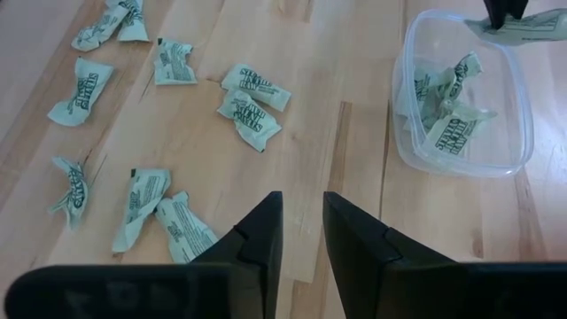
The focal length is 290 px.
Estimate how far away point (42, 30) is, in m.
0.247
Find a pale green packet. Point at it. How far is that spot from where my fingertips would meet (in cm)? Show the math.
Where the fingertips would meet: pixel (309, 206), depth ~ 10.9 cm
Pale green packet: pixel (69, 113), depth ~ 21.9 cm
Ahead = object depth - fingertip depth = 21.9 - 10.9 = 11.0 cm
Right of the fingertips ~ -17.3 cm
Down from the fingertips ~ -5.2 cm
Total distance = sqrt(ahead**2 + right**2 + down**2) = sqrt(11.0**2 + (-17.3)**2 + (-5.2)**2) = 21.2 cm
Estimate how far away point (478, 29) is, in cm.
19.2
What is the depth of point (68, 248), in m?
0.191
